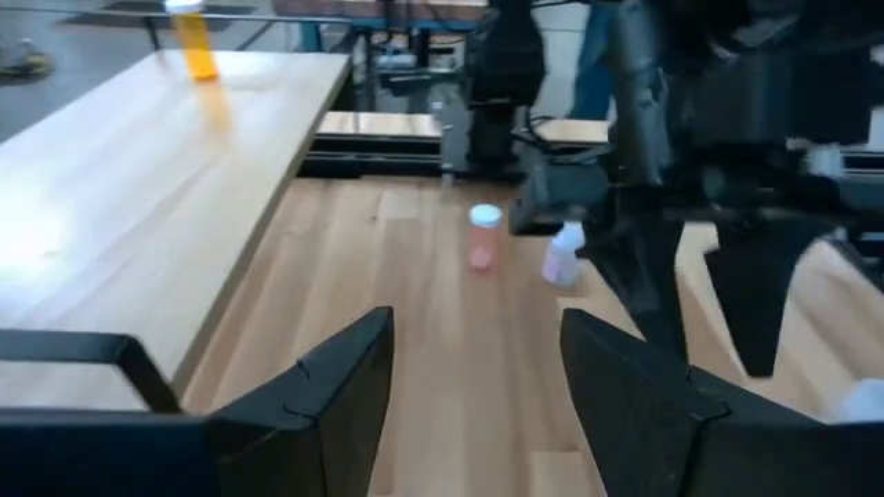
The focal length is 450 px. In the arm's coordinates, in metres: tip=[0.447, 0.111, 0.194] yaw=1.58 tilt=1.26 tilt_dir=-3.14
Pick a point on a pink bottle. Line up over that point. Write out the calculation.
Pink bottle: at (482, 238)
Where the gripper would land: (474, 454)
Error right in the picture: about 0.024 m
Error up in the picture: about 0.254 m
Picture right, in the arm's axes = (cos(yaw), sin(yaw)) = (cos(1.58), sin(1.58)) = (-0.009, 1.000)
Picture up, in the arm's axes = (-sin(yaw), cos(yaw)) = (-1.000, -0.009)
Move = error right * picture right + error up * picture up = 0.024 * (-0.009, 1.000) + 0.254 * (-1.000, -0.009) = (-0.254, 0.022) m
New position = tip + move = (0.447, 0.111) + (-0.254, 0.022) = (0.193, 0.133) m
Distance to move = sqrt((-0.254)^2 + 0.022^2) = 0.255 m
Lined up before moving (within 0.02 m)? 0.255 >= 0.02, so no
